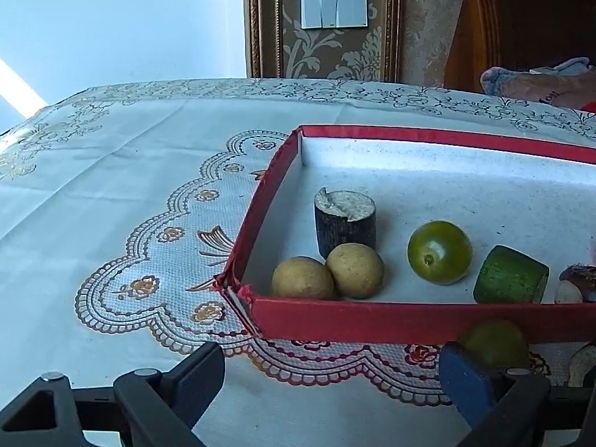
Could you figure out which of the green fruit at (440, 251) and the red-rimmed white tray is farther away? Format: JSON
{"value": "red-rimmed white tray"}
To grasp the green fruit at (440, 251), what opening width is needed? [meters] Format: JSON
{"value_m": 0.034}
